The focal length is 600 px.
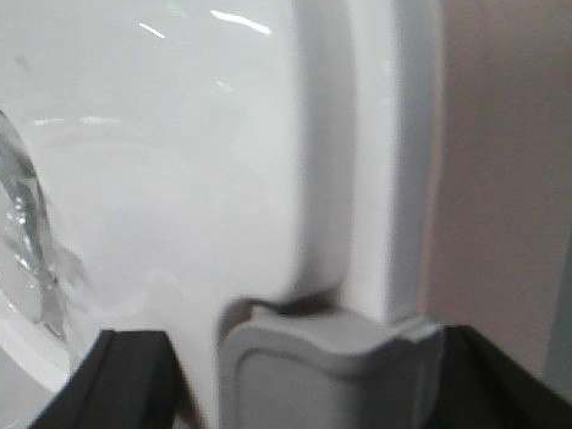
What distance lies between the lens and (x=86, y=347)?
157 millimetres

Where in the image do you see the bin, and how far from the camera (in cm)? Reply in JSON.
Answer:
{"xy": [511, 138], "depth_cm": 9.8}

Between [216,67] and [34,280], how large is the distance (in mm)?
104

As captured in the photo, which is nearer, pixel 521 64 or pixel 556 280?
pixel 521 64

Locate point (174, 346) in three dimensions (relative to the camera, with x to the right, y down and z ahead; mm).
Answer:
(-21, 25, 113)

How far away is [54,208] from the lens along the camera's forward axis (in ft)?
0.44

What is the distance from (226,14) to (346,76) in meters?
0.02

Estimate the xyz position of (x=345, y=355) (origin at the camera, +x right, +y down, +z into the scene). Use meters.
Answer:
(0.008, 0.019, 0.080)

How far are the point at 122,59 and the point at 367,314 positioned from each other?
5.8cm

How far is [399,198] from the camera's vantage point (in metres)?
0.09

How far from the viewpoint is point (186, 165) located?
0.321ft

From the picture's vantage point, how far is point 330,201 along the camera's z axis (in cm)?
8.6

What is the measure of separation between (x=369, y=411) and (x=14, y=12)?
3.78 inches

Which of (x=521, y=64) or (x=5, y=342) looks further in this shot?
(x=5, y=342)

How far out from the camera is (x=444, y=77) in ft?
0.27

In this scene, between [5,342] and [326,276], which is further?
[5,342]

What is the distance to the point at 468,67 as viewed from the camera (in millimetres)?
85

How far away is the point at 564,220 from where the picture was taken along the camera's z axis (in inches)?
4.83
